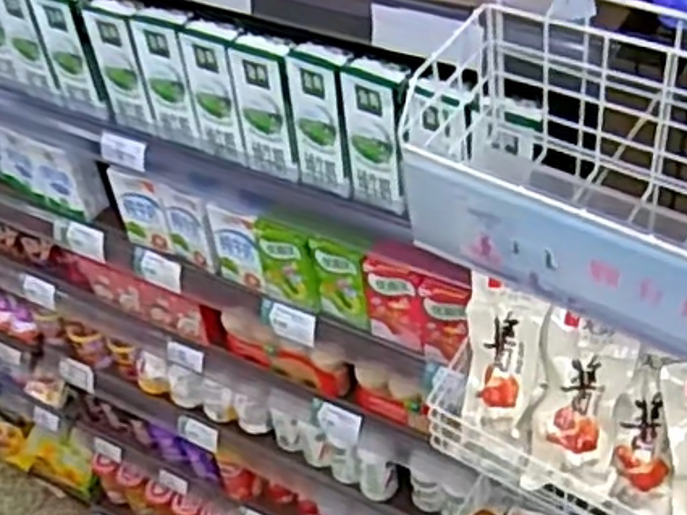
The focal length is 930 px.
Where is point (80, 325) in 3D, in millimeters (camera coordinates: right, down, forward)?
(-386, 101, 1407)

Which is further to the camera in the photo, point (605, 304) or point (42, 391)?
point (42, 391)

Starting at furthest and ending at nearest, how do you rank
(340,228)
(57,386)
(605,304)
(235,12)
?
1. (57,386)
2. (340,228)
3. (235,12)
4. (605,304)

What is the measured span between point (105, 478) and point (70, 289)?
478mm

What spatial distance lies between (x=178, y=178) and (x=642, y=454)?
0.57 metres

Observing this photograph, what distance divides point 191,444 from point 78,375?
0.692 feet

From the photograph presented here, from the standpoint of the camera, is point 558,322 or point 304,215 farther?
point 304,215

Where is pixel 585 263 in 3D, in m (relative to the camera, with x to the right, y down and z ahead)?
(0.132, 0.004, 0.494)

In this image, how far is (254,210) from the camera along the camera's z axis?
949 millimetres

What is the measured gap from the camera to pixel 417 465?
1159mm

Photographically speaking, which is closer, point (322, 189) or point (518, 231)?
point (518, 231)

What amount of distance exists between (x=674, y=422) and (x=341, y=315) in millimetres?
409

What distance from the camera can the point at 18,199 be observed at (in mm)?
1275

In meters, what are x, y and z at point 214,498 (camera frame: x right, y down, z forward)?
(-0.207, 0.391, 1.521)

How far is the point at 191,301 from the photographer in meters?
1.16

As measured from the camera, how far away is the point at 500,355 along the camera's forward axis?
2.316ft

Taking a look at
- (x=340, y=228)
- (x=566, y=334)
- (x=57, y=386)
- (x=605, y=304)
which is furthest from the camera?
(x=57, y=386)

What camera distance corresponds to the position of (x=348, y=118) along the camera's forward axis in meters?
0.80

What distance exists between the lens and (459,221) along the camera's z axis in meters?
0.54

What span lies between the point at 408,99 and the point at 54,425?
46.55 inches

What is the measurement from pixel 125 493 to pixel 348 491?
55.3 centimetres

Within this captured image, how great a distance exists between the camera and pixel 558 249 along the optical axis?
0.50 m

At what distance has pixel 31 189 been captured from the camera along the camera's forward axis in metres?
1.17
